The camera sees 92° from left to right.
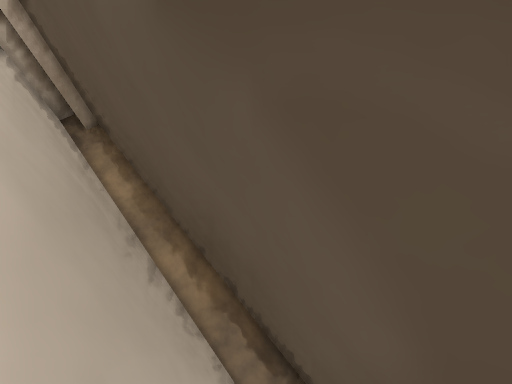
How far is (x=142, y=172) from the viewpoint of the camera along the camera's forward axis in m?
1.136

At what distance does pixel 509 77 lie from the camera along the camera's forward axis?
2.72 inches

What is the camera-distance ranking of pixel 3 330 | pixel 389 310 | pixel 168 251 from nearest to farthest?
pixel 3 330 → pixel 389 310 → pixel 168 251

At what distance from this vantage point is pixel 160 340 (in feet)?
1.194

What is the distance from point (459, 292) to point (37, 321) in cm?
23.7

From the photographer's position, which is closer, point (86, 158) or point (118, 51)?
point (118, 51)

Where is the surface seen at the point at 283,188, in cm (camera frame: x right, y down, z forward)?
(2.3, -0.3, 20.4)

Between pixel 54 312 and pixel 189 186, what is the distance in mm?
336

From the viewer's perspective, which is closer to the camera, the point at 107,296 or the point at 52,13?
the point at 107,296

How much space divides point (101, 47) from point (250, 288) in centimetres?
57.7

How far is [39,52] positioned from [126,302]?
151.7 centimetres

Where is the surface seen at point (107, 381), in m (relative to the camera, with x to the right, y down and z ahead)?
(-0.104, 0.133, 0.174)

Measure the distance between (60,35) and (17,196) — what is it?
713 mm

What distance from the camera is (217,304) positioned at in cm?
99.2

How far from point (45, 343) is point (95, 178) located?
49.16 inches

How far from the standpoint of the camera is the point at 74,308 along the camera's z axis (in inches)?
7.85

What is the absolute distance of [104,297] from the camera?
275 mm

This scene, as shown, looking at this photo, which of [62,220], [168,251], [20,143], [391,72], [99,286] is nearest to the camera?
[391,72]

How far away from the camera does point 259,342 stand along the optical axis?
0.916 meters

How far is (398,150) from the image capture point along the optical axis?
4.21 inches

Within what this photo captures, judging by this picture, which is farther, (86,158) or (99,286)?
(86,158)

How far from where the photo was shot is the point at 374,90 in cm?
10.0

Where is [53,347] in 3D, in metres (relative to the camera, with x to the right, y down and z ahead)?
(-0.120, 0.092, 0.147)
